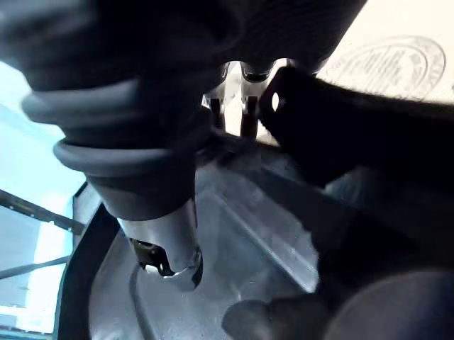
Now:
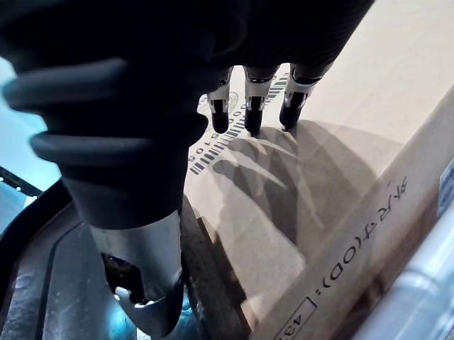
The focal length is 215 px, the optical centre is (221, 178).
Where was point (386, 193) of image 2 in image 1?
out of view
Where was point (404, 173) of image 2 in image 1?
out of view
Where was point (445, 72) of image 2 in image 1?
out of view
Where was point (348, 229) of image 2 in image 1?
out of view
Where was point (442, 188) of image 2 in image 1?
out of view
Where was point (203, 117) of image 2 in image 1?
on the gripper
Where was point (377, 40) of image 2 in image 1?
out of view
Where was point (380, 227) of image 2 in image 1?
out of view
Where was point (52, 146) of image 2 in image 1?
on the gripper
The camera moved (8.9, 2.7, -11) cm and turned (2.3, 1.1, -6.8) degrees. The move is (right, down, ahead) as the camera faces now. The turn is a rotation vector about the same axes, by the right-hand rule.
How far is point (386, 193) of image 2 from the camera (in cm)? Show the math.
In image 1: out of view, so can't triangulate
Depth by eye ≈ 10.8 cm
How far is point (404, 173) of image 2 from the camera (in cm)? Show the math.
In image 1: out of view, so can't triangulate
Depth by eye ≈ 11.3 cm
